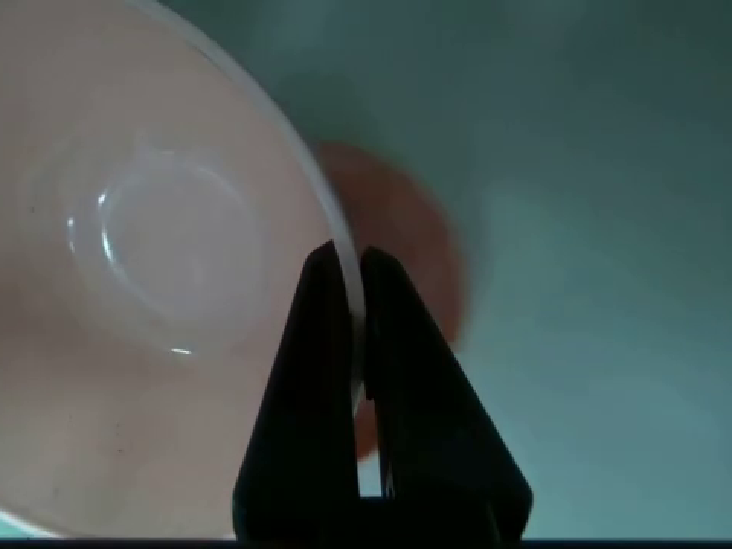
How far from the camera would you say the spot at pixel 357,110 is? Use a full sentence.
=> The estimated depth of the spot at pixel 357,110 from the camera is 0.221 m.
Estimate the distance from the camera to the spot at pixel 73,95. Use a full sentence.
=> The camera is separated from the spot at pixel 73,95 by 0.142 m.
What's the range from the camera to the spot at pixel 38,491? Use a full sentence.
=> The distance between the lens and the spot at pixel 38,491 is 0.146 m.
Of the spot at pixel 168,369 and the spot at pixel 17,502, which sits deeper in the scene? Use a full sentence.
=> Looking at the spot at pixel 168,369 and the spot at pixel 17,502, the one further back is the spot at pixel 168,369.
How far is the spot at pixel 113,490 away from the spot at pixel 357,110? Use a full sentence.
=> The straight-line distance between the spot at pixel 113,490 and the spot at pixel 357,110 is 0.175 m.
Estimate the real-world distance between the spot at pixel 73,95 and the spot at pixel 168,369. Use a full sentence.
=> The actual distance between the spot at pixel 73,95 and the spot at pixel 168,369 is close to 0.096 m.
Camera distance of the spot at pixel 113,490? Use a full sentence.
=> The image puts the spot at pixel 113,490 at a depth of 0.153 m.
